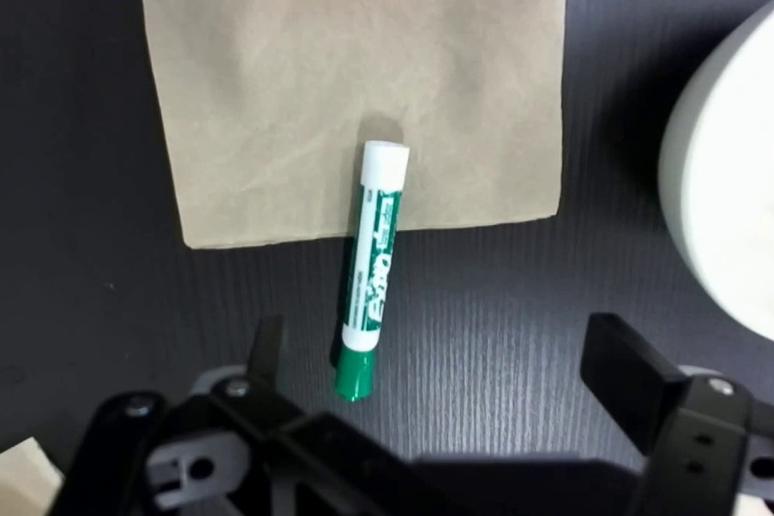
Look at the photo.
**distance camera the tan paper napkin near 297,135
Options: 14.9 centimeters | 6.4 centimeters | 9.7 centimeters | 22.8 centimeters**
22.8 centimeters

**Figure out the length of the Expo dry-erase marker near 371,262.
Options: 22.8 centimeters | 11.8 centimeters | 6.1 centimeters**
11.8 centimeters

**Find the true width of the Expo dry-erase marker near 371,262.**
1.7 centimeters.

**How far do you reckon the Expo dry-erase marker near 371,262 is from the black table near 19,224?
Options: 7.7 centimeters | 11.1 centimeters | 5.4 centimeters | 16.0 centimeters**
16.0 centimeters

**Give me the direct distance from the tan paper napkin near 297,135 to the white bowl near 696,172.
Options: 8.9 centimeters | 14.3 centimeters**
14.3 centimeters

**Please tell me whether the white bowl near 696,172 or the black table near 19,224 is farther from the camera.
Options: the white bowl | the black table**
the black table

